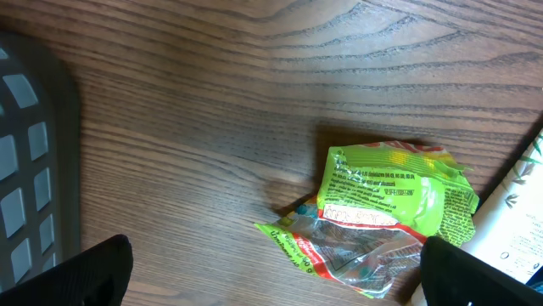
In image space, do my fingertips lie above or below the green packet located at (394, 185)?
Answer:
In the camera image, the fingertips are below the green packet located at (394, 185).
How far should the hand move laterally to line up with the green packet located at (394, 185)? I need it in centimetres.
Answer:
About 7.2 cm to the right.
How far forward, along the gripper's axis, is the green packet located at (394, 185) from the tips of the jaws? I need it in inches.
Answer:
Around 2.6 in forward.
